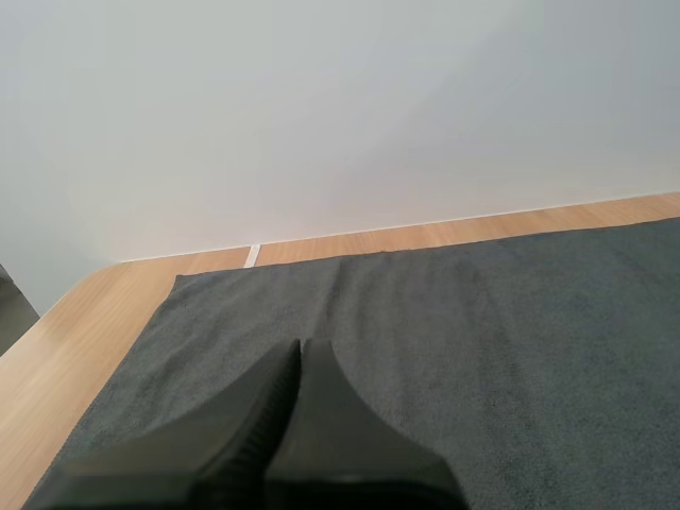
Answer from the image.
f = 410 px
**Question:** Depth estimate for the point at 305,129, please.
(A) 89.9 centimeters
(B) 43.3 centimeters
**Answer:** B

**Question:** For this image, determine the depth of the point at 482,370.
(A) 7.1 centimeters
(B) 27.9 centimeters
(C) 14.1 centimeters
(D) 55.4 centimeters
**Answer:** B

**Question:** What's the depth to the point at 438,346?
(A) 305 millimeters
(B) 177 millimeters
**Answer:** A

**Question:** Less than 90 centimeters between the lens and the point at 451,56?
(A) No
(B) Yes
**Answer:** B

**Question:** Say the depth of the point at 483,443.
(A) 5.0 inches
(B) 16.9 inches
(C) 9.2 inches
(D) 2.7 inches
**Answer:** C

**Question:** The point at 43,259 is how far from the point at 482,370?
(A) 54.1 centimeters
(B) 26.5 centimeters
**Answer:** A

